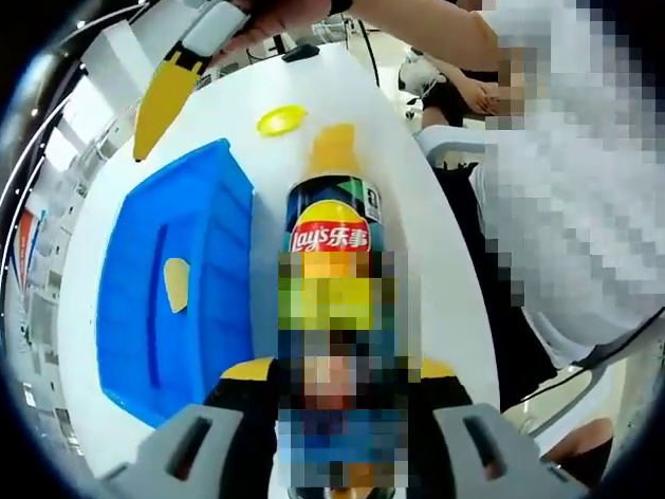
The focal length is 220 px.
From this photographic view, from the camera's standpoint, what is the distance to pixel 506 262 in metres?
0.191

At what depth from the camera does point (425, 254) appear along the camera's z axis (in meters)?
0.169

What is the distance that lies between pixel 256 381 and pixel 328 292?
0.170 feet

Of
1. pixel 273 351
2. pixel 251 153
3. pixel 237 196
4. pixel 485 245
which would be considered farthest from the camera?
pixel 251 153

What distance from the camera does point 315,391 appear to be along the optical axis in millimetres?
78

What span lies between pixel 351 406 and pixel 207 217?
0.445 ft

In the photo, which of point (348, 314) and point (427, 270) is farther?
point (427, 270)

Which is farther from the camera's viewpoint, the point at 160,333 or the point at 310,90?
the point at 310,90

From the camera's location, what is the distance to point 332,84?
0.303 m

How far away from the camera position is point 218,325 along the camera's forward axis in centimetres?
12.2

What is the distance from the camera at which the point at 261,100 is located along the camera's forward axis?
12.58 inches

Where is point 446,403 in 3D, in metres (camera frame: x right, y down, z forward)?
(0.042, 0.057, 0.060)

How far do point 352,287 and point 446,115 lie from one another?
2.672 feet

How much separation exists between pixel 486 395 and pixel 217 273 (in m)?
0.223

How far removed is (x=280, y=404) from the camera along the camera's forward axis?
0.079 metres

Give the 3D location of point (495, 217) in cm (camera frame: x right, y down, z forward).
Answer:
(18.5, -3.8, 20.2)

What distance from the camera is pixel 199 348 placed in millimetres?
94

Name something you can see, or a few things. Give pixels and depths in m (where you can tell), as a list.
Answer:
- blue box (131,260)
- yellow lid (281,119): 0.273 m
